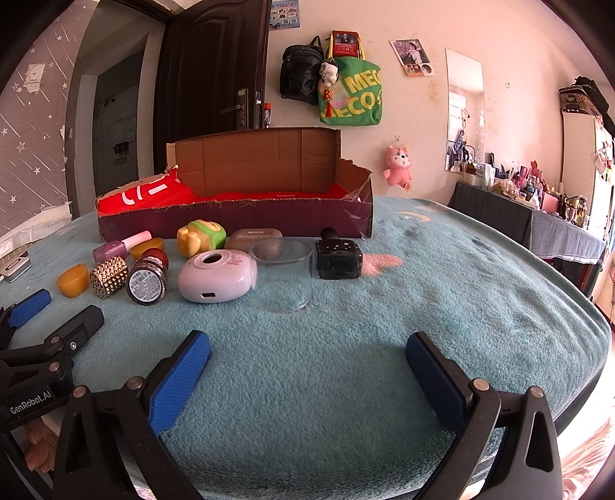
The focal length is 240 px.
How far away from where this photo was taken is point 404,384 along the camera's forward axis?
0.087 meters

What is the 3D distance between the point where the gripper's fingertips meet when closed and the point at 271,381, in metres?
0.044

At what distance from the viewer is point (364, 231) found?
24.4 centimetres

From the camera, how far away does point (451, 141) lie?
3.554 feet

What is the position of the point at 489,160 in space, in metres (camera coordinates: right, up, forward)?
(1.195, 0.699, 1.092)

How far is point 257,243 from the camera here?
18.3 cm

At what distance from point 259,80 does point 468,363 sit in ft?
3.732

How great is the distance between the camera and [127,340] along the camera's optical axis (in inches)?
3.97

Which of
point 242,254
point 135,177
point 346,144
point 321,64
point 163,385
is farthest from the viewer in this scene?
point 135,177

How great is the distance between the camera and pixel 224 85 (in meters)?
0.804

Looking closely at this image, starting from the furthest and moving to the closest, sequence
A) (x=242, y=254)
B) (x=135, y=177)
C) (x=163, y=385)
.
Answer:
(x=135, y=177) > (x=242, y=254) > (x=163, y=385)

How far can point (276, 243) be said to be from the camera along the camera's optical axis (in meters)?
0.192

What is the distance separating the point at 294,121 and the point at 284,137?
0.871 meters

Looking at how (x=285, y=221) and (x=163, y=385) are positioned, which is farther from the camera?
(x=285, y=221)

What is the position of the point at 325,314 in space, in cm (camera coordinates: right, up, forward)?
(1.0, -2.7, 13.4)

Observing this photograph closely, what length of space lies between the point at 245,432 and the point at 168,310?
9.7cm

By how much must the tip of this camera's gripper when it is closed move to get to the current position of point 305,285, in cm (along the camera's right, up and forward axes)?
(-0.3, 2.4, 3.2)

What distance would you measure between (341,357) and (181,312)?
0.323 feet

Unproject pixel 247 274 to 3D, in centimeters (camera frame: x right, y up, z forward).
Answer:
(-3.7, -0.5, 14.1)

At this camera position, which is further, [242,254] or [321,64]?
[321,64]

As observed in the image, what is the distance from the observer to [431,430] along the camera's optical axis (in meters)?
0.065

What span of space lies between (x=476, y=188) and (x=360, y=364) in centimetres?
133.3

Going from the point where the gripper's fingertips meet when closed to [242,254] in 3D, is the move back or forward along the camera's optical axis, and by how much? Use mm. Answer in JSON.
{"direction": "forward", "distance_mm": 25}

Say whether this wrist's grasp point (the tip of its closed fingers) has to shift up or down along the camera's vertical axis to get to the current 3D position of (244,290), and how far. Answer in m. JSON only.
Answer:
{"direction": "up", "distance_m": 0.022}

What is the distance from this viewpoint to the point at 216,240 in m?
0.191

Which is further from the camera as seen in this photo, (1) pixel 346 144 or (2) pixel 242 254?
(1) pixel 346 144

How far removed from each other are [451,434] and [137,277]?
18.9cm
